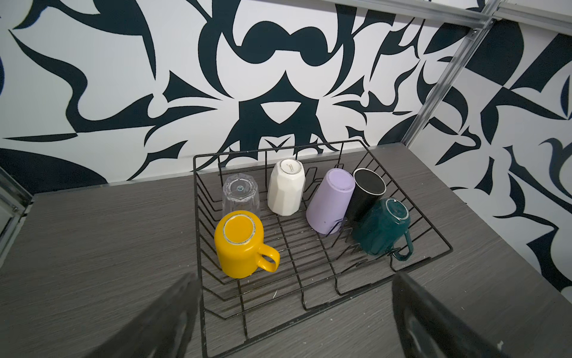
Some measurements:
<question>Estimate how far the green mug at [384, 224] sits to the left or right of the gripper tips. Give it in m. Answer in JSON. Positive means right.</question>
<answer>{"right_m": 0.179}</answer>
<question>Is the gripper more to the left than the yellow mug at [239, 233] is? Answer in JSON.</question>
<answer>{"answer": false}</answer>
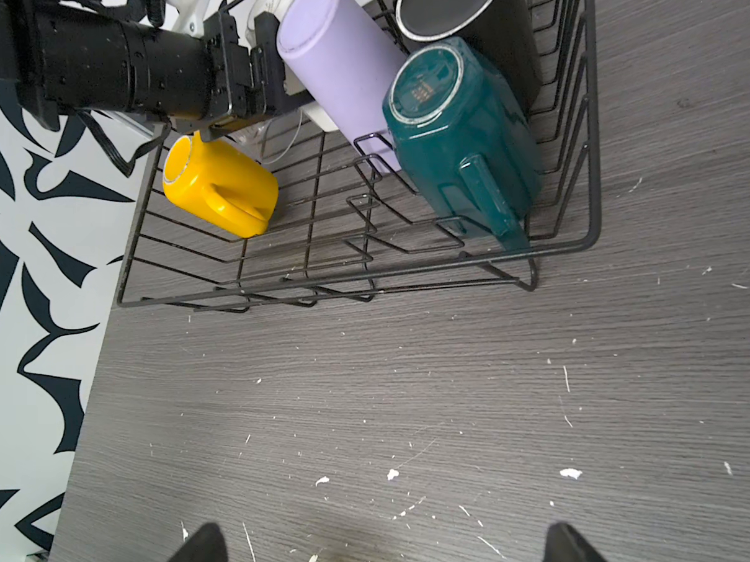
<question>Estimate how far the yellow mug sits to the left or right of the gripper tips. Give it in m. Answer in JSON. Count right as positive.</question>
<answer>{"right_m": -0.175}</answer>
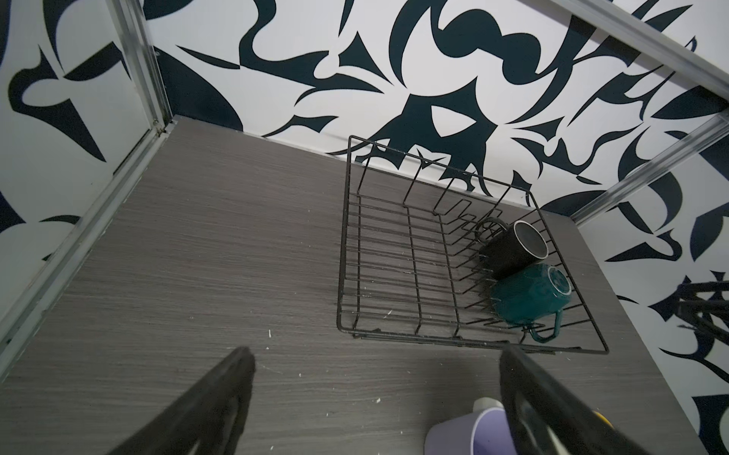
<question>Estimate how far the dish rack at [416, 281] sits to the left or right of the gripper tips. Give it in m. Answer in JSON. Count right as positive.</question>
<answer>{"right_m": 0.084}</answer>
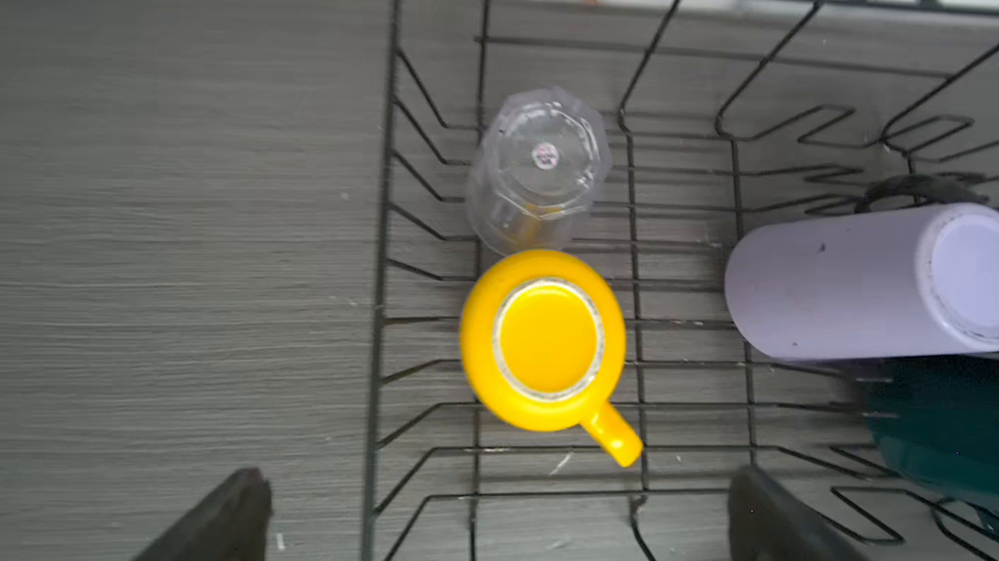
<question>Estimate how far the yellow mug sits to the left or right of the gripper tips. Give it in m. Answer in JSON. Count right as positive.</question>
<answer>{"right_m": 0.024}</answer>
